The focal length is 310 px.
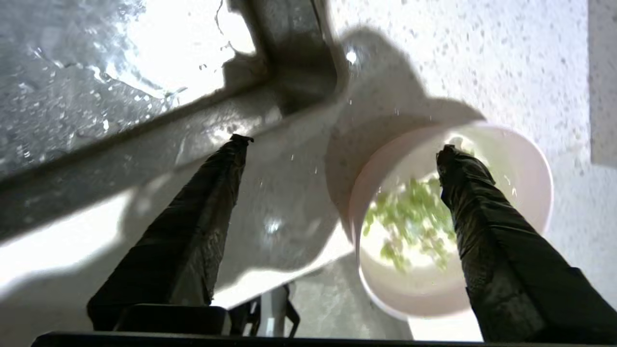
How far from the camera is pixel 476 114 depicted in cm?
20.1

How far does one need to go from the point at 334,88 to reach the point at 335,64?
0.012 m

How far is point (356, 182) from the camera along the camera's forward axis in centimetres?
18.6

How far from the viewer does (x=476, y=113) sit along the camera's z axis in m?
0.201

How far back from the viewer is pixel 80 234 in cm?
15.2

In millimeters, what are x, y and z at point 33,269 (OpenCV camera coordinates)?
(-132, 44, 150)

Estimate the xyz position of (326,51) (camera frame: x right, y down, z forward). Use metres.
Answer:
(0.009, -0.066, 0.162)

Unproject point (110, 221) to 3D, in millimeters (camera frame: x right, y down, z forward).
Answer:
(-98, 21, 154)

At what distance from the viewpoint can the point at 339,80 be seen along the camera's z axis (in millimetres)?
166

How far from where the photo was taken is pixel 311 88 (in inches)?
6.69

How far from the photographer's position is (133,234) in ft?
0.520

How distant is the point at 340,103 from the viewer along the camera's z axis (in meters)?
0.171

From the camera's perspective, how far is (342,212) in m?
0.193
